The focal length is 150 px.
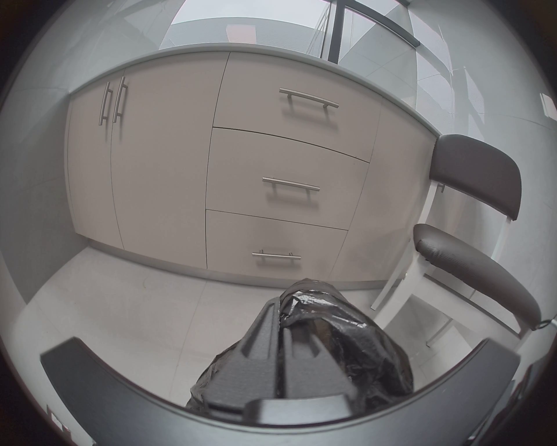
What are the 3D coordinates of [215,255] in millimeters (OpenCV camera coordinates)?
(-208, 107, 467)

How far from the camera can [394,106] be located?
0.316 meters

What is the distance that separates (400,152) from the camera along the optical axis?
0.377m

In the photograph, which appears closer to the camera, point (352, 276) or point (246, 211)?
point (246, 211)

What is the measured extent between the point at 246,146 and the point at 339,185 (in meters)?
0.277

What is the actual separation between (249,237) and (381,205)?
0.453 m

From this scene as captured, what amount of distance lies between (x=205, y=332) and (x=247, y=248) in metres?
0.303

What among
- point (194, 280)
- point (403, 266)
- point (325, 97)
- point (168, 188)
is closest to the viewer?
point (325, 97)

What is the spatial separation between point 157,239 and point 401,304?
2.237 feet

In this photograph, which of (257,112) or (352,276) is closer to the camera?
(257,112)

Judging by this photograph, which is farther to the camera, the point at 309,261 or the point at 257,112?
the point at 309,261

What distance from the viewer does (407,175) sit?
410 mm

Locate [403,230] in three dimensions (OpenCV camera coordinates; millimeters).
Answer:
(505, 28, 500)

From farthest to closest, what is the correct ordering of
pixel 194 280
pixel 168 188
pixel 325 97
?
pixel 194 280
pixel 168 188
pixel 325 97

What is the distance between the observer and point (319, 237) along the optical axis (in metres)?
0.473

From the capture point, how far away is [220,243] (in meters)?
0.452

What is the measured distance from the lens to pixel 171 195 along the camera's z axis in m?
0.376

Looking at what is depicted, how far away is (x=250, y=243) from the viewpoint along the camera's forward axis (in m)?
0.460

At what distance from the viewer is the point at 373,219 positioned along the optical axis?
46.5cm

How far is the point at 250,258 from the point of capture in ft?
1.582

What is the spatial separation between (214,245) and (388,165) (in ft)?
2.013

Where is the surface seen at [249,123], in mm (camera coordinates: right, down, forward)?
(-72, -246, 326)

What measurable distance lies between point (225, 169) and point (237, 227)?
0.169 meters
